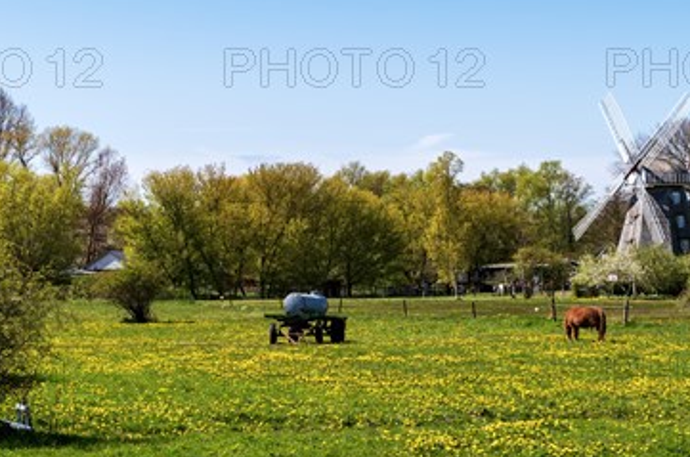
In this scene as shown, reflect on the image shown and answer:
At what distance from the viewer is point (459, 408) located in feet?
81.1

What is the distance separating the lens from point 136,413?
24.7 m

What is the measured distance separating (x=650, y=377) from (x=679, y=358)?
6026 millimetres

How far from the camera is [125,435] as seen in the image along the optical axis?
2252 cm

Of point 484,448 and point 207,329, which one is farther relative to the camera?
point 207,329

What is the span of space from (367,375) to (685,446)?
47.0ft

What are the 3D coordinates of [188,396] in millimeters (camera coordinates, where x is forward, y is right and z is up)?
(27613, -4538, -4899)

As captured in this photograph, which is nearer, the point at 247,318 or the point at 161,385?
the point at 161,385

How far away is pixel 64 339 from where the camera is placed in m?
50.4

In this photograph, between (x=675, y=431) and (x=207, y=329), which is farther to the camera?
(x=207, y=329)

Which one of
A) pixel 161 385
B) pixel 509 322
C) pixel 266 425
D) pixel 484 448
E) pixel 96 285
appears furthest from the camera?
pixel 96 285

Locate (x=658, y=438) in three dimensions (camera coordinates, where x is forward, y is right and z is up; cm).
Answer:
(1981, 677, -454)

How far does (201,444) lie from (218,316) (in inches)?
2085

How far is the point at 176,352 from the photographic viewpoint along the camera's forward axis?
41.5m

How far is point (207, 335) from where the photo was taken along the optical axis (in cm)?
5304

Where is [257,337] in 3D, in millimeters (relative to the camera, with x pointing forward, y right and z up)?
(51178, -4719, -5900)

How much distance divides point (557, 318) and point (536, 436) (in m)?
40.4

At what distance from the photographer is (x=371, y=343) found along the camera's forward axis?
46.6 metres

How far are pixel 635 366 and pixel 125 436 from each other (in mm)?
19021

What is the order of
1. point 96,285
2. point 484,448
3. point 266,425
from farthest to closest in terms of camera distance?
point 96,285 → point 266,425 → point 484,448

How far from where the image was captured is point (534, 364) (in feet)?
113

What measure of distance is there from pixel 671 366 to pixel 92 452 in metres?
21.1

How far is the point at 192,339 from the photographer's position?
50.2 metres
